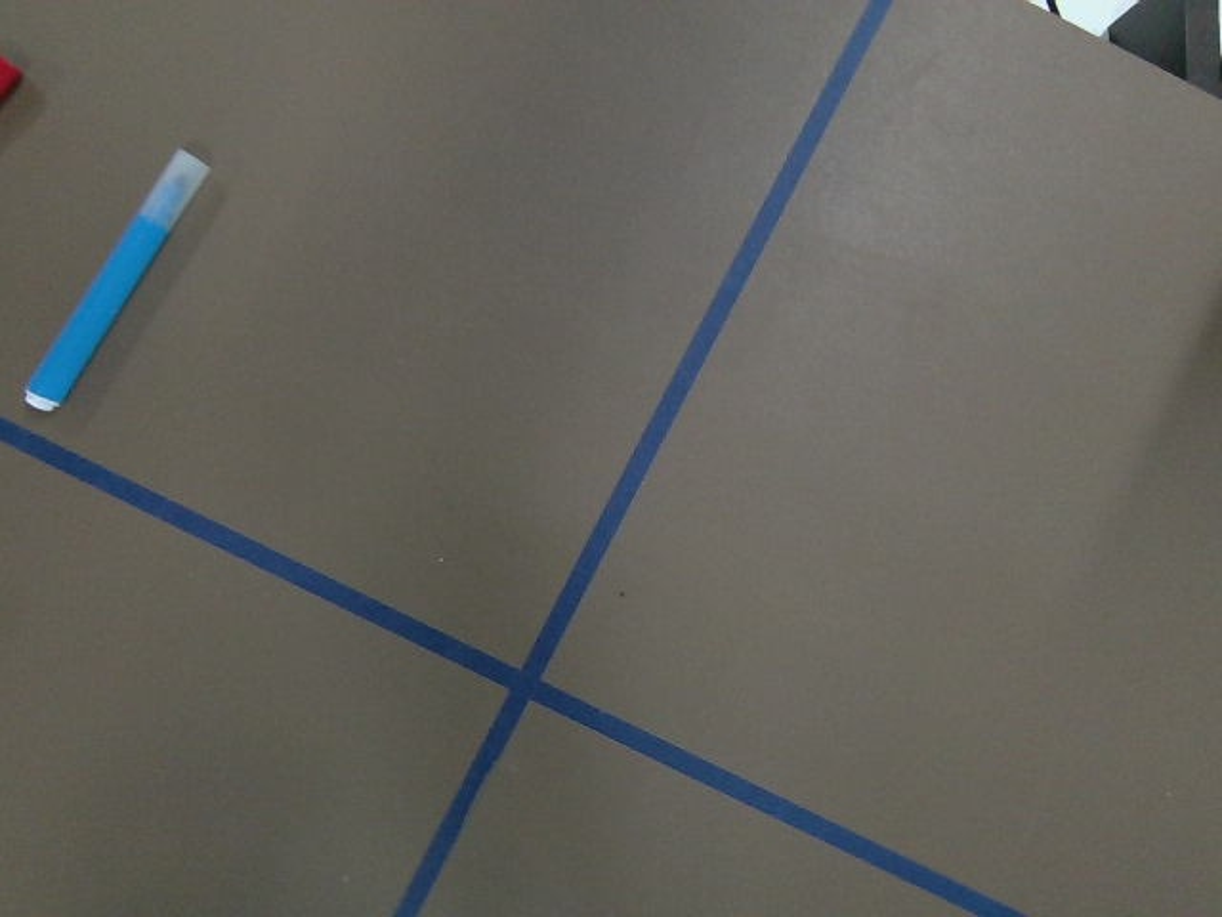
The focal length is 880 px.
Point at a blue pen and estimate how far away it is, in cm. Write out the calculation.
Position in the image: (69, 354)
Endpoints: (36, 408), (193, 158)
Apparent span = √((193 - 36)² + (408 - 158)²) = 295 px
Physical span ≈ 13.3 cm
Depth = focal length · physical span / apparent span = 880 · 13.3 / 295 = 39.7 cm
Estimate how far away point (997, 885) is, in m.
0.408
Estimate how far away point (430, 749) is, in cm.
39.9
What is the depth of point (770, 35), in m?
0.413
